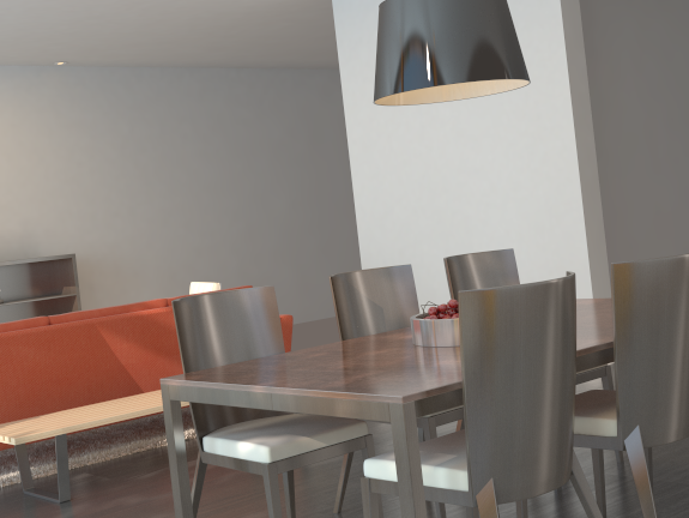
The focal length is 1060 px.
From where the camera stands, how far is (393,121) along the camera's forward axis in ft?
28.2

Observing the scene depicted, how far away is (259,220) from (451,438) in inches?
376

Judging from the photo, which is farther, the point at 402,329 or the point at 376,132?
the point at 376,132

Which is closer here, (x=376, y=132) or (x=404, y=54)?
(x=404, y=54)

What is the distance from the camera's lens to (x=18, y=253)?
10.6 metres

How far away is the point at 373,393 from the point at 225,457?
3.18 feet

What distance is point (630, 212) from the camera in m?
9.62

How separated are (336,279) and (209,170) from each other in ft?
26.4

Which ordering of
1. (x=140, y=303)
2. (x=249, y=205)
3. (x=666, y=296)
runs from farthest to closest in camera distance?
(x=249, y=205), (x=140, y=303), (x=666, y=296)

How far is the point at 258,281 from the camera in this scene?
12674 mm

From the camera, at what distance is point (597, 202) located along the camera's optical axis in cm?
749

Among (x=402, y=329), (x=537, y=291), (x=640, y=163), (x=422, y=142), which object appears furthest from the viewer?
(x=640, y=163)

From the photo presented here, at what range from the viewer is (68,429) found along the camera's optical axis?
16.4 ft

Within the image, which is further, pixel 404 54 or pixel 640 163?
pixel 640 163

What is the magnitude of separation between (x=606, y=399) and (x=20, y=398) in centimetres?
319

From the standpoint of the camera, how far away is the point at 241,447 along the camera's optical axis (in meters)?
3.59

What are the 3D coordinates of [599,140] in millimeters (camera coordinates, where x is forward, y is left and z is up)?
(9361, -2207, 1026)

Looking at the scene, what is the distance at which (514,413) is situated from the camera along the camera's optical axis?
2.86 m

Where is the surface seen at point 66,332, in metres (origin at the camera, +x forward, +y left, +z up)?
(5.66, 1.50, -0.40)

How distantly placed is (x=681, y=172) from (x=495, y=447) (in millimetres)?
7973

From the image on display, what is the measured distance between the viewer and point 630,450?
3.34 meters

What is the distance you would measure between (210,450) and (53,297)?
22.3 ft

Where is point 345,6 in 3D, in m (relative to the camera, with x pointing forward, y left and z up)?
(8.85, -0.01, 2.11)
